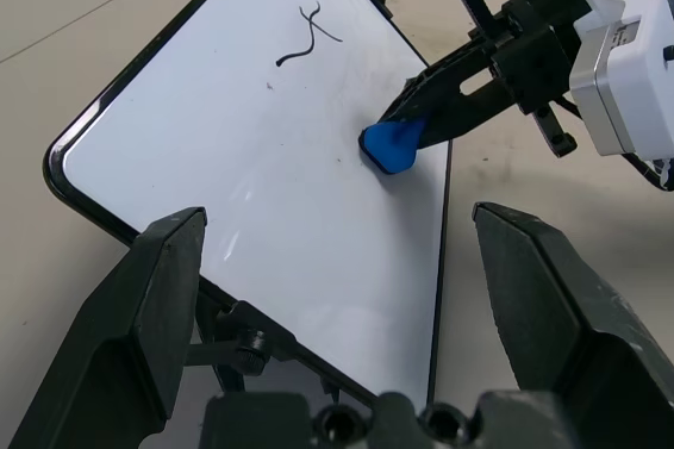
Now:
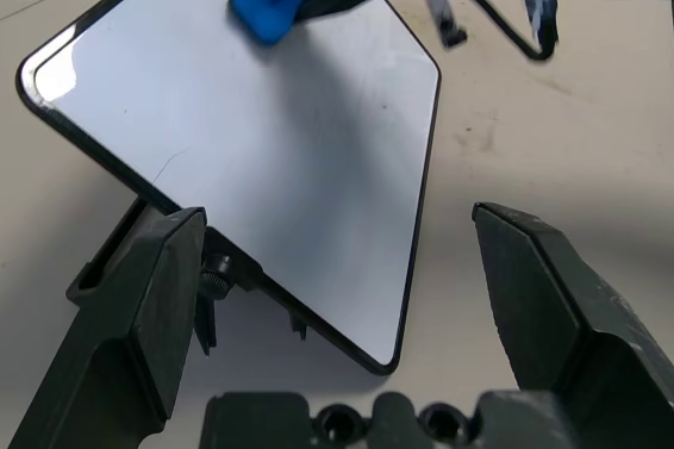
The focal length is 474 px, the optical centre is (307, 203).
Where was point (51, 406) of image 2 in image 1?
on the gripper
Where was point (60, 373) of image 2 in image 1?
on the gripper
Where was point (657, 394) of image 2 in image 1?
on the gripper
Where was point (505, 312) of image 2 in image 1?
on the gripper
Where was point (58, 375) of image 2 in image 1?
on the gripper
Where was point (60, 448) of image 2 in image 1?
on the gripper
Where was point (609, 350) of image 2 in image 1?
on the gripper
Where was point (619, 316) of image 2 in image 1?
on the gripper
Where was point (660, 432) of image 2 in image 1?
on the gripper
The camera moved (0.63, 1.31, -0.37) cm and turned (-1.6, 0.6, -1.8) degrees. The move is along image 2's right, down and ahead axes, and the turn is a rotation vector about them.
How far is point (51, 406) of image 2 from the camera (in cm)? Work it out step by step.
Same point in image 1: it moves with the camera, so can't triangulate
Depth by eye ~ 6.5 cm
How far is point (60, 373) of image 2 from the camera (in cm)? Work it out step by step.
Same point in image 1: it moves with the camera, so can't triangulate
Depth by eye ~ 7.0 cm
